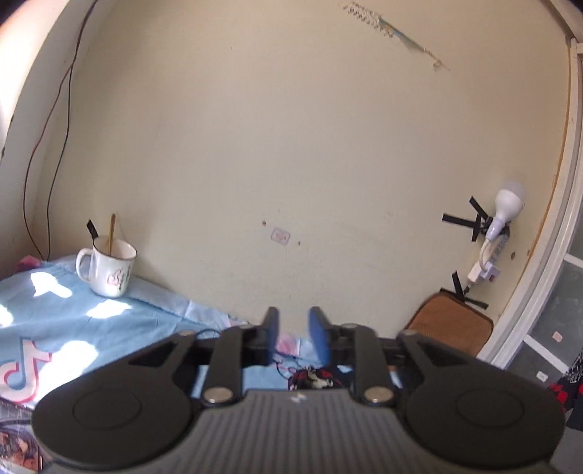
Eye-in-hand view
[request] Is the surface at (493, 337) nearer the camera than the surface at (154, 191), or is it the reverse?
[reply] The surface at (154, 191)
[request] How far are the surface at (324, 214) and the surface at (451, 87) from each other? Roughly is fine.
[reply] Around 42cm
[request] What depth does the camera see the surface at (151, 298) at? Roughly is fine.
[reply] Around 45cm
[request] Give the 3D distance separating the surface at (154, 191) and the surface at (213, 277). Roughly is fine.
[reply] Around 20cm
